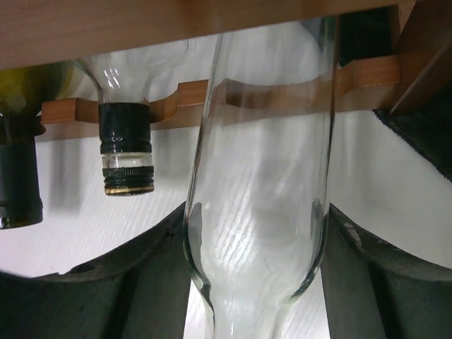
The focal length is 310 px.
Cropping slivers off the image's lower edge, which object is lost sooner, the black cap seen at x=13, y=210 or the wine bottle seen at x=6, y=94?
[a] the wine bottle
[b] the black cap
[b] the black cap
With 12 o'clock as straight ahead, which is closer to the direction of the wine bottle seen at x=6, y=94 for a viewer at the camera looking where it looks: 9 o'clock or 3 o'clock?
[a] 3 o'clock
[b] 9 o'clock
[b] 9 o'clock
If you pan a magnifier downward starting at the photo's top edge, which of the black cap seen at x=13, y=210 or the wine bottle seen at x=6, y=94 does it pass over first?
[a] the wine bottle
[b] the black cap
[a] the wine bottle
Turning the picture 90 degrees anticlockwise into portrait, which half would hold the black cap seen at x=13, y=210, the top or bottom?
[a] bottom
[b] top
[a] bottom
